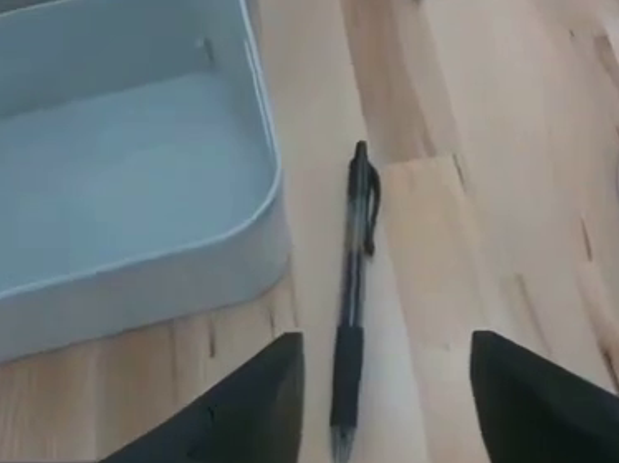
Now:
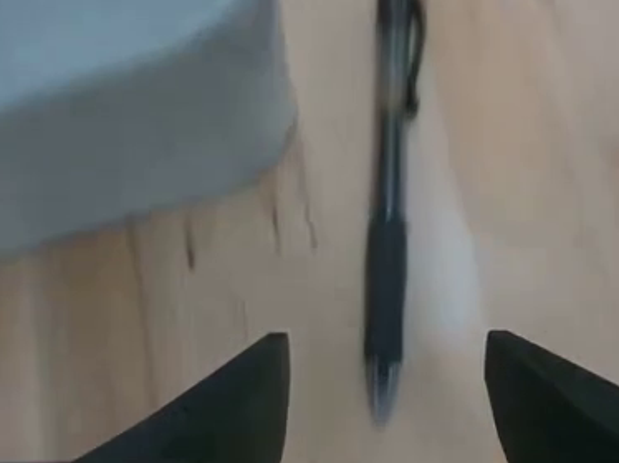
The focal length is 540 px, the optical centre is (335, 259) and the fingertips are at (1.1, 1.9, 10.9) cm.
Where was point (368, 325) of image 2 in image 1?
[333, 400]
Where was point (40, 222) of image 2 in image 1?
[111, 318]
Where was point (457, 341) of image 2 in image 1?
[395, 412]
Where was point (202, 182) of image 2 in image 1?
[226, 297]
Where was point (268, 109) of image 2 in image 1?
[273, 255]
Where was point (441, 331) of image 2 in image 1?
[384, 405]
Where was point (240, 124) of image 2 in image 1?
[256, 265]
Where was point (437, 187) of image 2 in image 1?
[384, 305]
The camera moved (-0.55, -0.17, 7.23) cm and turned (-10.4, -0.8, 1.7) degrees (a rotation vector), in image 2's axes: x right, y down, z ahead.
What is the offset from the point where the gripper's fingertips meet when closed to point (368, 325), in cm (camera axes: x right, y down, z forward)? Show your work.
In image 1: (333, 400)
Lens distortion: small
Corrected for the turn = (333, 400) rotated by (10.4, 0.8, -1.7) degrees = (343, 299)
Parallax in y = 299 - 325 = -26 px
Pixels from centre = 299 - 259 = 40 px
Depth = (focal length * move down - pixels from centre * move ahead) / parallax = (540 * (-0.17) - 40 * 7.23) / (-26) = (-91.8 - 289.2) / (-26) = -381 / (-26) = 14.7 cm
Right of the camera = (x - centre x) * depth / focal length = (368 - 335) * 14.7 / 540 = 0.9 cm
Down from the camera = (y - centre y) * depth / focal length = (325 - 259) * 14.7 / 540 = 1.8 cm
From the fingertips = (right, down, depth) - fingertips = (0.9, 1.8, 14.7) - (1.1, 1.9, 10.9) = (-0.2, -0.1, 3.8) cm
Between the fingers? no
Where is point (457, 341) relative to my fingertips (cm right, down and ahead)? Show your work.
In image 1: (395, 412)
Lens distortion: small
Corrected for the turn = (395, 412) rotated by (10.4, 0.8, -1.7) degrees = (403, 309)
Parallax in x = 403 - 457 = -54 px
Pixels from centre = 403 - 335 = 68 px
Depth = (focal length * move right - pixels from centre * move ahead) / parallax = (540 * (-0.55) - 68 * 7.23) / (-54) = (-297 - 491.64) / (-54) = -788.64 / (-54) = 14.6 cm
Right of the camera = (x - centre x) * depth / focal length = (457 - 335) * 14.6 / 540 = 3.3 cm
Down from the camera = (y - centre y) * depth / focal length = (341 - 259) * 14.6 / 540 = 2.2 cm
From the fingertips = (right, down, depth) - fingertips = (3.3, 2.2, 14.6) - (1.1, 1.9, 10.9) = (2.2, 0.3, 3.7) cm
Between the fingers? no
